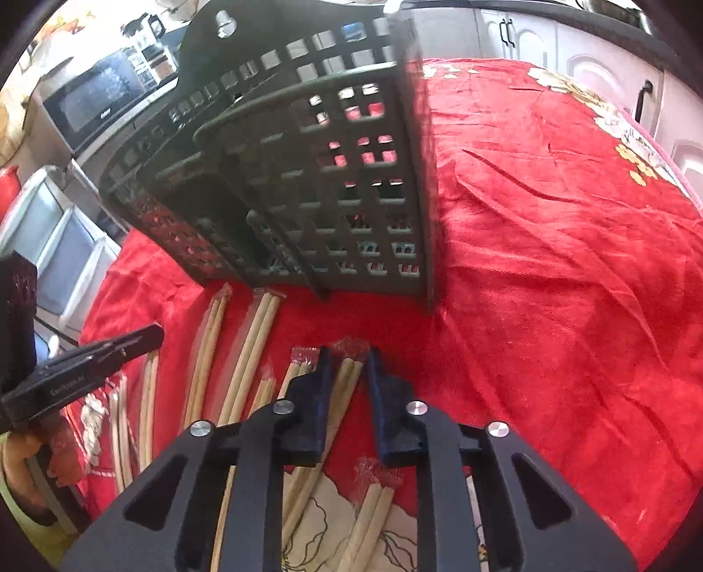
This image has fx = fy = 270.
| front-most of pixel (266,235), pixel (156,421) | Pixel (266,235). |
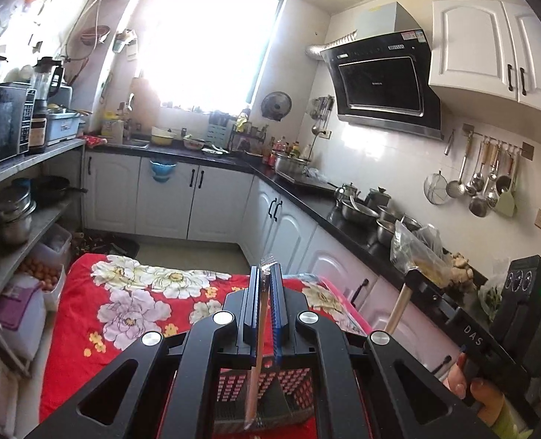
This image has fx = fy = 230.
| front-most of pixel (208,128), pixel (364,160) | Pixel (364,160). |
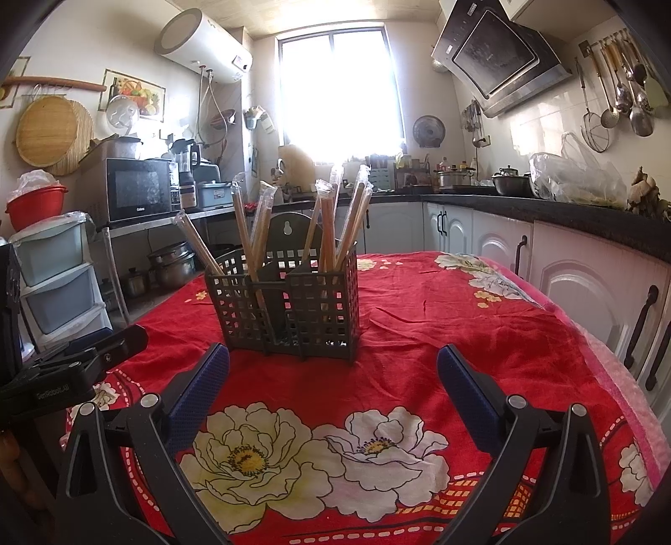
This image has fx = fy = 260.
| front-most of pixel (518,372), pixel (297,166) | Pixel (518,372). |
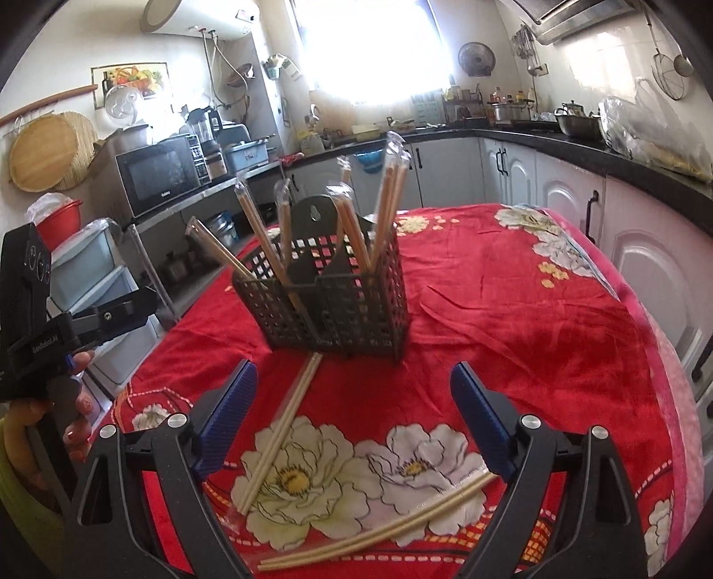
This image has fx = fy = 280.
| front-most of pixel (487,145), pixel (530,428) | Pixel (530,428). |
